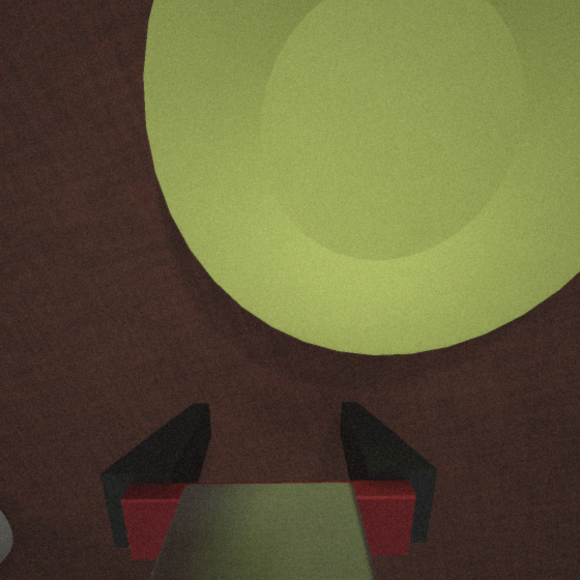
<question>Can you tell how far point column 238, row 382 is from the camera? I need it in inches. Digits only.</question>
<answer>5.6</answer>
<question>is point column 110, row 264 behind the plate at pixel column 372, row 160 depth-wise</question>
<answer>Yes.</answer>
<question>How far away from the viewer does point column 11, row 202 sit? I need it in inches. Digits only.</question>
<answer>4.8</answer>
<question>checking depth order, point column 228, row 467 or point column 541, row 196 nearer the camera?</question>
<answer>point column 541, row 196</answer>
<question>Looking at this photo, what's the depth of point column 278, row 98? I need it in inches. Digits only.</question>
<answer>4.0</answer>
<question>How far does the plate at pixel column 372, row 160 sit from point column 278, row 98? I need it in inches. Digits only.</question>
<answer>1.6</answer>
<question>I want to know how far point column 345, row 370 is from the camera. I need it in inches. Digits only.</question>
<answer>5.4</answer>
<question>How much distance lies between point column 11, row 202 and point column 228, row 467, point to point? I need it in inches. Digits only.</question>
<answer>6.5</answer>
